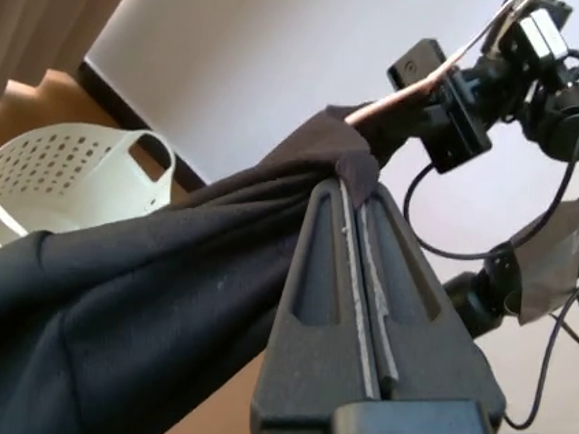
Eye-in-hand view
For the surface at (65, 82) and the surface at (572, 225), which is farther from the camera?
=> The surface at (65, 82) is more distant.
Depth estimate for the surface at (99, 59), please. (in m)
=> Roughly 1.55 m from the viewpoint.
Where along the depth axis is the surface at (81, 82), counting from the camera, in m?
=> It's about 1.61 m away.
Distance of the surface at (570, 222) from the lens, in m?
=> About 0.48 m.
